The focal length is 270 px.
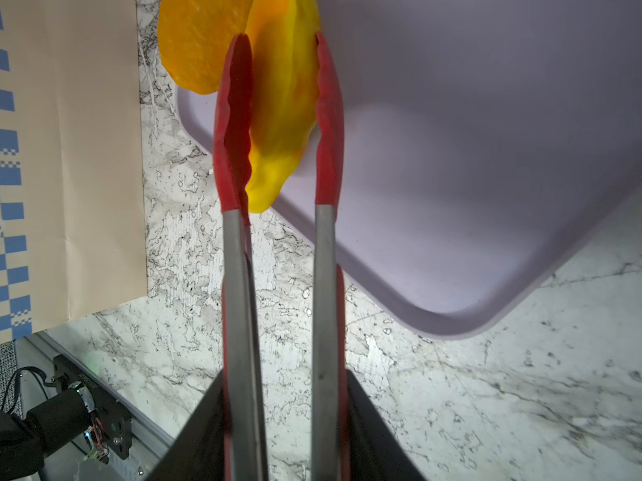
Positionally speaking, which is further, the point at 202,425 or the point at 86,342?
the point at 86,342

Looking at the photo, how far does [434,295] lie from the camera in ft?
0.558

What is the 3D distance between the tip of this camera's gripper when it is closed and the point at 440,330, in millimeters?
107

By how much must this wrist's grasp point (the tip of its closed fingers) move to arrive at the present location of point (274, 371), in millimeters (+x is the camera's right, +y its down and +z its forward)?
(-27, 57, 134)

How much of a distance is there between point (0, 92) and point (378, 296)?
27.6 cm

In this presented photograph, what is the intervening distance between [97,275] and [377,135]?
269 millimetres

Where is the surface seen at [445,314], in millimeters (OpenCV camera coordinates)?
(71, 40, 169)

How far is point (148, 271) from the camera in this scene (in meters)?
0.278

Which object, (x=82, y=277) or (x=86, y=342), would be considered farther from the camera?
(x=86, y=342)

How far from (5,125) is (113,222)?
0.102m

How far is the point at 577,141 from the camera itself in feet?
0.448

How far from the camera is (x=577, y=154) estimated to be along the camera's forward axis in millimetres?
137

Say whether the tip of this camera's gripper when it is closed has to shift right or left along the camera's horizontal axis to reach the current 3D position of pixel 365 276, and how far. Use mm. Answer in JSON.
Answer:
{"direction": "right", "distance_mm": 41}

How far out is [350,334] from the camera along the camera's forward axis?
19.8 centimetres

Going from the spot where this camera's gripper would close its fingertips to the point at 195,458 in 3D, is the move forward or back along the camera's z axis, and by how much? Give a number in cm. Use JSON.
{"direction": "back", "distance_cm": 3.4}

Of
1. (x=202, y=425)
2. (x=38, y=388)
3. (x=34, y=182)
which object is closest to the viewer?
(x=202, y=425)

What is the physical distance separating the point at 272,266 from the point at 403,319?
102 mm

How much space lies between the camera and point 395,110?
0.526 ft

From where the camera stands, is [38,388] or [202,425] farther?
[38,388]

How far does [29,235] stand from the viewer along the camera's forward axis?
0.178m

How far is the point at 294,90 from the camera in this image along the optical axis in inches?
4.20

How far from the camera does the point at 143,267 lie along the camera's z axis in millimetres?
274

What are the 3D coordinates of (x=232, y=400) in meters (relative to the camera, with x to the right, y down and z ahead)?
(-0.023, 0.038, 0.068)

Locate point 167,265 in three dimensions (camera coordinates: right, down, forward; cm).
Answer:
(-16.2, 2.5, 26.5)

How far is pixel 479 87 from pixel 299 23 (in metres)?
0.097

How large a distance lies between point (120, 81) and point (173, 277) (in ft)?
0.600

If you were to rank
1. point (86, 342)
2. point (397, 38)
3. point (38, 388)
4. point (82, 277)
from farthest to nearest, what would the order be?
point (38, 388), point (86, 342), point (82, 277), point (397, 38)
